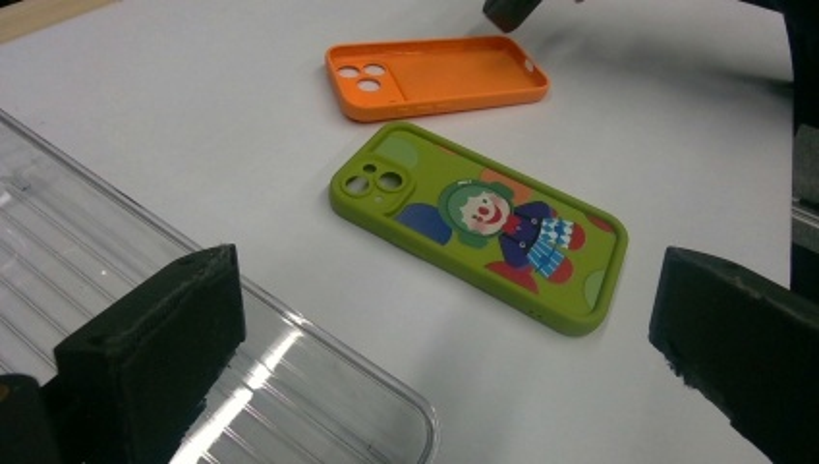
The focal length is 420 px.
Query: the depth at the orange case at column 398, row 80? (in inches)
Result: 11.8 in
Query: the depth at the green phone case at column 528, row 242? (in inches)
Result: 8.3 in
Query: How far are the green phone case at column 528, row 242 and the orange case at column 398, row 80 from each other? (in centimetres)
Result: 15.9 cm
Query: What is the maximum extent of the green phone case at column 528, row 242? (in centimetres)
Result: 14.9 cm
